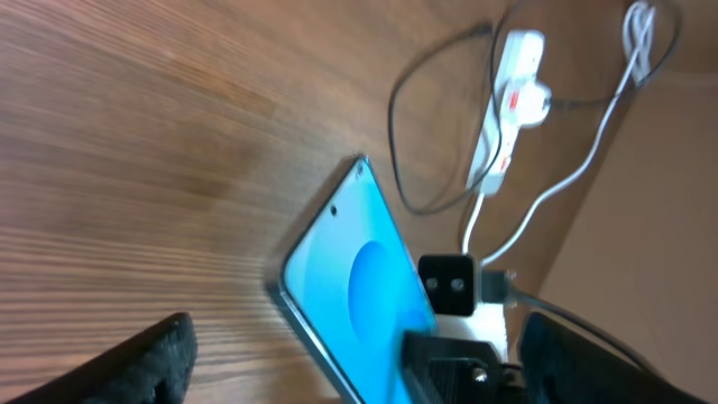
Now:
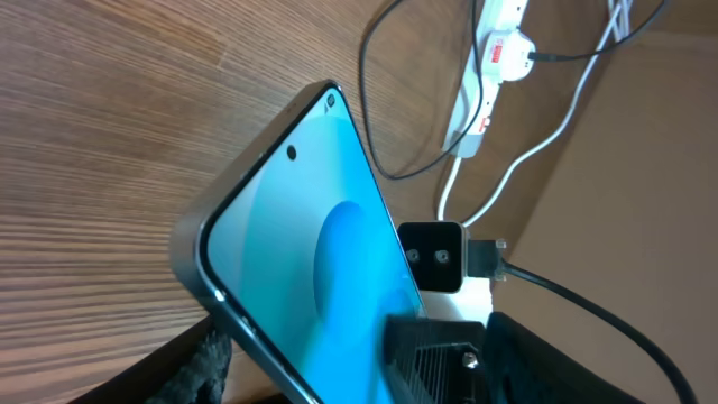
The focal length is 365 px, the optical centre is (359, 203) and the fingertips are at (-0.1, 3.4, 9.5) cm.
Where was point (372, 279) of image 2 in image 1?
[391, 301]
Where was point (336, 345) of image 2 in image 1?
[362, 348]
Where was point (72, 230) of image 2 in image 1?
[150, 254]
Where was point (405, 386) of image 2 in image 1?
[420, 387]
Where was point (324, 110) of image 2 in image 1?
[356, 178]
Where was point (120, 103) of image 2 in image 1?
[197, 153]
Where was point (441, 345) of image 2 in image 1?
[452, 358]
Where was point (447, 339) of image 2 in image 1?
[457, 354]
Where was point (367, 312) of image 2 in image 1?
[387, 327]
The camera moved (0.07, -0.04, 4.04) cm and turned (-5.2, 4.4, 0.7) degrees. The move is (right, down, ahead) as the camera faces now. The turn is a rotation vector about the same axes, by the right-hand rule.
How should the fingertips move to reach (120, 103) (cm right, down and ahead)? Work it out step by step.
Same point in image 1: (197, 153)
Lens distortion: small
Corrected for the turn = (197, 153) rotated by (5.2, -4.4, -0.7) degrees = (158, 118)
Disparity in x = 158 - 120 = 38 px
Pixels from centre = 158 - 359 = -201 px
Depth = (focal length * move right - pixels from centre * move ahead) / disparity = (365 * 0.07 - (-201) * 4.04) / 38 = (25.55 - (-812.04)) / 38 = 837.59 / 38 = 22.0 cm
Right of the camera: about -14.6 cm
Down from the camera: about -6.1 cm
From the fingertips = (right, down, depth) - fingertips = (-14.6, -6.1, 22.0) - (-0.1, 3.4, 9.5) = (-14.5, -9.5, 12.5) cm
Between the fingers? no
